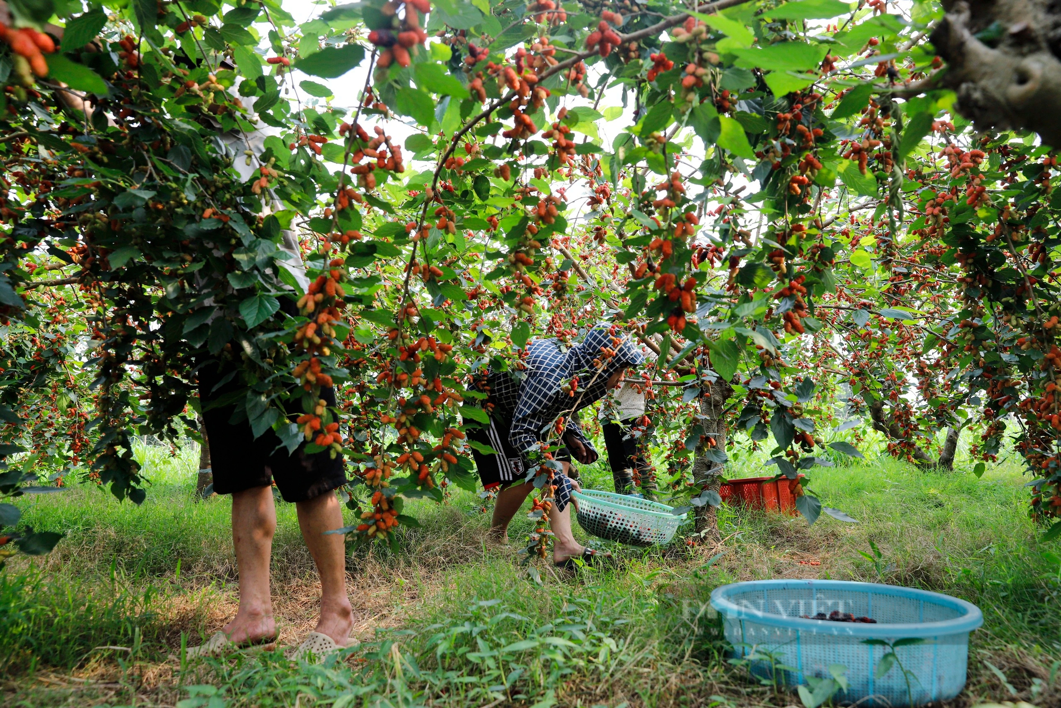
How far from the camera would you say the red plastic crate at <761, 493> is? I need it in feet. Leave out the unit. 11.9
Hey, which is nearer the camera, the white sandal at <225, 645> or the person bending over at <539, 417>? white sandal
Which of these is closer to the viewer: pixel <1011, 97> or the plaid shirt at <550, 393>? pixel <1011, 97>
distance from camera to the perforated basket at <626, 518>? I need it in feet. Leave out the unit. 9.4
Let me check the distance from the person bending over at <539, 417> to the perforated basket at <626, 518>. I need it in feet. Leave out the unit. 1.7
Which is nearer to the camera, would you say: pixel <1055, 23> or pixel <183, 190>? pixel <1055, 23>
How far is the plaid shirt at <550, 393> from the white sandal at <225, 645>? I need it in feet. Leave out the unit. 4.8
